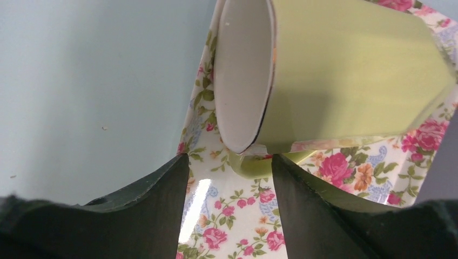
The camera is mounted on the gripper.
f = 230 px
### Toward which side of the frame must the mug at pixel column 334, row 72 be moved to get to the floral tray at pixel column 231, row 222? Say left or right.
Left.

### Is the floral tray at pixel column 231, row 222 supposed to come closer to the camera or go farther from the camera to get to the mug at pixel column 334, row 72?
Closer.

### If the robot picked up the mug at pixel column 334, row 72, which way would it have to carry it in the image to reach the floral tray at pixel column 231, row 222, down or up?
Down.

